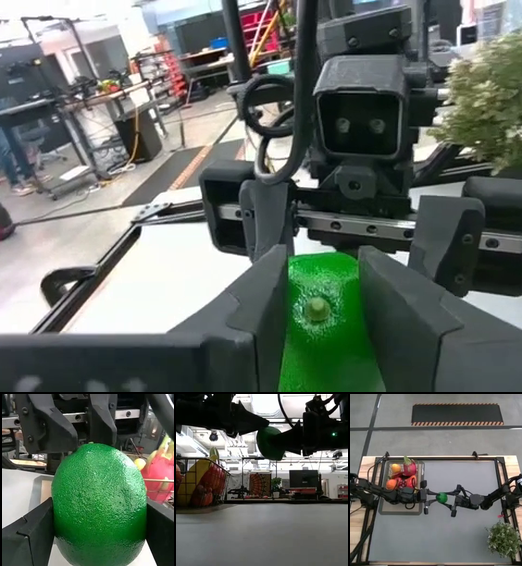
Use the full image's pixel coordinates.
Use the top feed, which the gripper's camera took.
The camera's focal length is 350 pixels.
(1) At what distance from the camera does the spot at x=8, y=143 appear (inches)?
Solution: 162.4 in
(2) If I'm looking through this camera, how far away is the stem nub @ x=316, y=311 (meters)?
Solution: 0.094 m
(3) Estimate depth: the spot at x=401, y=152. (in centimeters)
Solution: 17.1 cm
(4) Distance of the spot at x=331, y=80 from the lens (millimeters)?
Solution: 162 mm
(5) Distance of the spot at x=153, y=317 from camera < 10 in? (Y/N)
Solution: N
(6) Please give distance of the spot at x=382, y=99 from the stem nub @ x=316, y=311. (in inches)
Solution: 4.2 in
